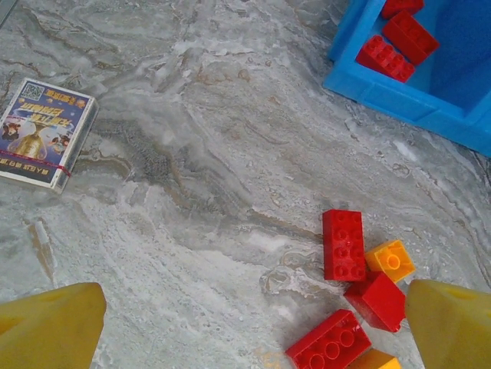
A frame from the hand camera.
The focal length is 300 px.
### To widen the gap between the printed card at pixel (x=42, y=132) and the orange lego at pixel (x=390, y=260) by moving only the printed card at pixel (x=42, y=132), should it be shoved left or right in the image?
left

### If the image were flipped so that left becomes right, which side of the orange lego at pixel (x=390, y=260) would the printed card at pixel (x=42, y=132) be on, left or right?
right

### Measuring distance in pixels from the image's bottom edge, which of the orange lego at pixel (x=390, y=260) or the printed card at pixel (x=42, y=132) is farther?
the printed card

